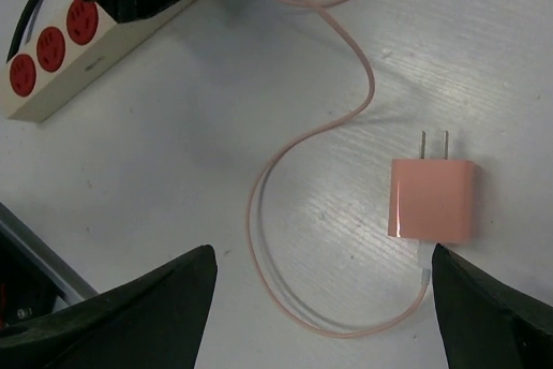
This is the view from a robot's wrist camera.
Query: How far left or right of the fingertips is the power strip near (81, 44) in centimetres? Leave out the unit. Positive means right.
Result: -19.5
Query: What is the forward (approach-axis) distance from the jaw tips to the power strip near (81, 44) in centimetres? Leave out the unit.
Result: 22.1
